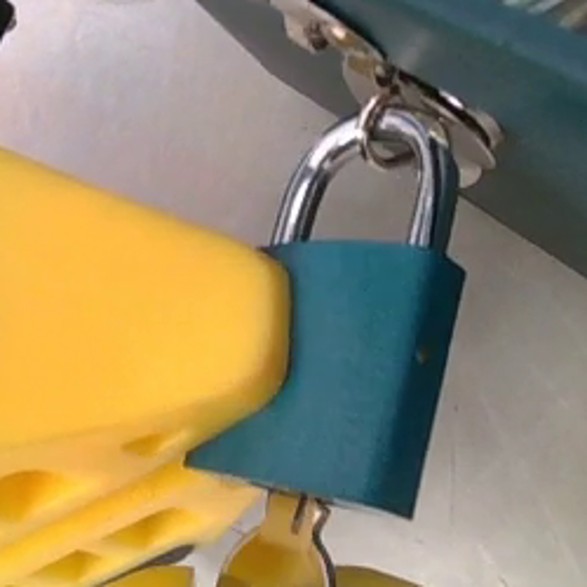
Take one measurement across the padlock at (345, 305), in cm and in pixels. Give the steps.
Actual size ~ 4.0 cm
Edge pixels: (299, 491), (395, 106)
Size in the image = sqrt((395 - 299)**2 + (491 - 106)**2) = 397 px
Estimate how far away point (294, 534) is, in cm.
8.4
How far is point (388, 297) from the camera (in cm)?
8.3
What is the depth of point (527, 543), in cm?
13.9
